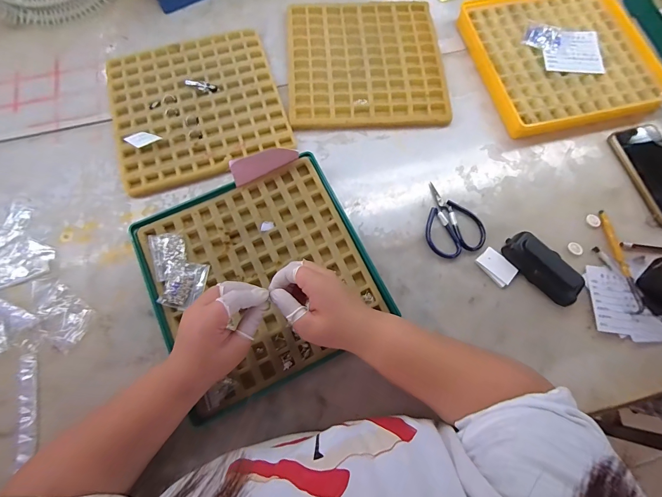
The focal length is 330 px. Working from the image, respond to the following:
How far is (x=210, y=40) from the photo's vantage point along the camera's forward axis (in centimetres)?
57.3

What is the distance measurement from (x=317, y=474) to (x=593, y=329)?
1.309 feet

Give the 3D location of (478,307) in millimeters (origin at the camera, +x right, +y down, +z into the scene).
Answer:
(199, 79, 447)

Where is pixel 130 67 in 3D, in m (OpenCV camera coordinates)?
(-0.331, -0.299, 0.547)

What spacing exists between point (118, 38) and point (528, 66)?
71.1 centimetres

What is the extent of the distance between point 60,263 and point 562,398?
0.622 meters

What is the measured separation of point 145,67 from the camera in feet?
1.804

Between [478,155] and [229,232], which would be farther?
[478,155]

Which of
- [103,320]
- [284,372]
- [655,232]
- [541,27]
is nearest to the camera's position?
[284,372]

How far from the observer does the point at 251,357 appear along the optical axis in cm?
40.7

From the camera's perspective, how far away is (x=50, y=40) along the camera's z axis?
0.577 m

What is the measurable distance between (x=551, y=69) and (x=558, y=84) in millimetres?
27

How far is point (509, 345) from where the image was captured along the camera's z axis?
43.3 centimetres

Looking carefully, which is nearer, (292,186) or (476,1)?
(292,186)

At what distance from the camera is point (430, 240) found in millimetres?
473

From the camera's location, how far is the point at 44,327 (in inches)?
16.82

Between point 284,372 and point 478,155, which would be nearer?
point 284,372

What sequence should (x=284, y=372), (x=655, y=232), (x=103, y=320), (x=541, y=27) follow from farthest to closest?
(x=541, y=27), (x=655, y=232), (x=103, y=320), (x=284, y=372)

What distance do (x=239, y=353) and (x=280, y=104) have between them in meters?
0.392

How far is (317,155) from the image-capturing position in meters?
0.515

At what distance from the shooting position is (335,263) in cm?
44.3

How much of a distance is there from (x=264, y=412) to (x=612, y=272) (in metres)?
0.505

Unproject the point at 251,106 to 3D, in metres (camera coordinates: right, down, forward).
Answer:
(-0.126, -0.227, 0.528)
